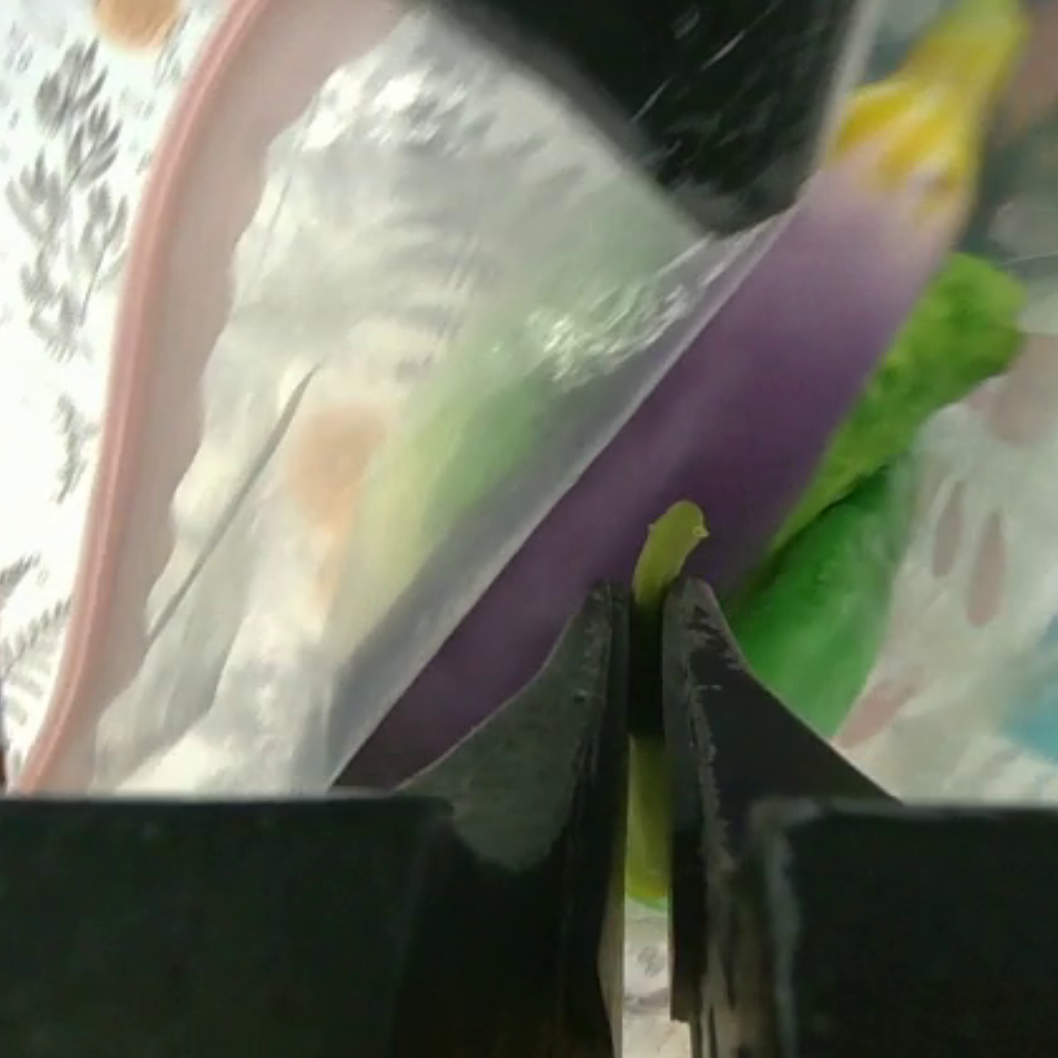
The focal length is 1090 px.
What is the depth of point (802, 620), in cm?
16.1
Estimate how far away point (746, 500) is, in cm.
15.9
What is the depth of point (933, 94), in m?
0.16
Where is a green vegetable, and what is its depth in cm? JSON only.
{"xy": [812, 615], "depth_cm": 16.2}
